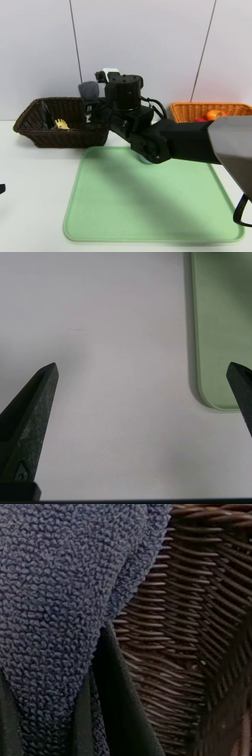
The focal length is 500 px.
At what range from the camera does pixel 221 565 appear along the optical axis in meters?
0.265

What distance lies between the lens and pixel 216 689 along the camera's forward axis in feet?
0.926

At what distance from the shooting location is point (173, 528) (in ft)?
0.871

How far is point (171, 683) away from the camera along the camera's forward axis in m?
0.312

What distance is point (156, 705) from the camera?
0.303 meters

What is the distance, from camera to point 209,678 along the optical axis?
302 mm
